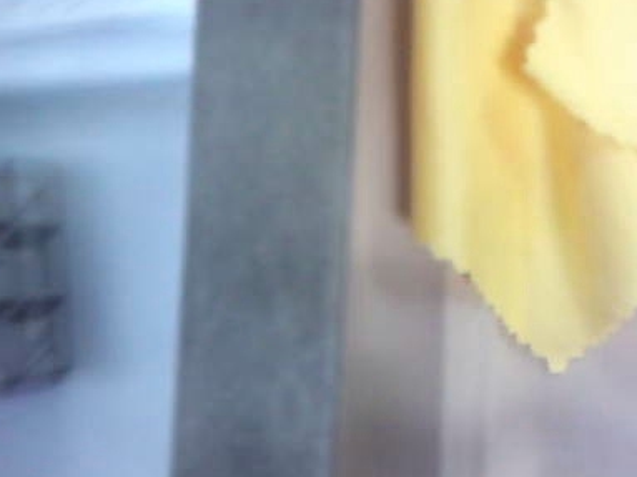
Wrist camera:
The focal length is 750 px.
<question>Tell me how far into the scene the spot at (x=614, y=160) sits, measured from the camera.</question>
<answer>I'd estimate 131mm.</answer>
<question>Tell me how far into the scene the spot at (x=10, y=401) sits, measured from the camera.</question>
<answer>I'd estimate 216mm.</answer>
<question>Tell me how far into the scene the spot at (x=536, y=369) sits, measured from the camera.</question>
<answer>I'd estimate 148mm.</answer>
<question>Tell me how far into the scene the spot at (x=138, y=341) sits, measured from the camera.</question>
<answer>I'd estimate 203mm.</answer>
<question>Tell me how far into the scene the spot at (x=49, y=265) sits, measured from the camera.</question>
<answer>I'd estimate 210mm.</answer>
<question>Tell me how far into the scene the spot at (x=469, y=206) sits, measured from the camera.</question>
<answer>I'd estimate 140mm.</answer>
